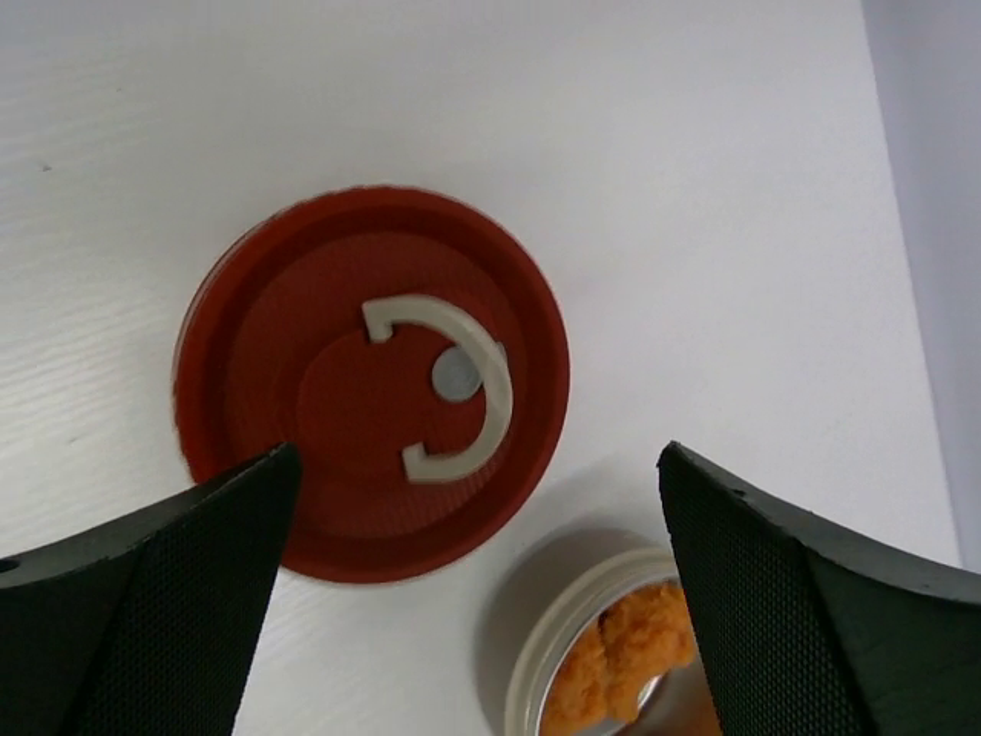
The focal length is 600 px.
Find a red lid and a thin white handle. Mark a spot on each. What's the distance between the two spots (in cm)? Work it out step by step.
Red lid: pixel (304, 348), depth ~ 16.1 cm
Thin white handle: pixel (431, 313), depth ~ 16.1 cm
Gap in the image plane ~ 3.5 cm
Depth gap = 16.1 - 16.1 = 0.0 cm
Straight-line distance = sqrt(gap in the image plane**2 + depth gap**2) = sqrt(3.5**2 + 0.0**2) = 3.5 cm
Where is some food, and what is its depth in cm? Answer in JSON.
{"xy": [641, 637], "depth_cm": 25.3}
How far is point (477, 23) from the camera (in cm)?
23.8
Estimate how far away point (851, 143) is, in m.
0.332
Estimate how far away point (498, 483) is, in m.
0.195
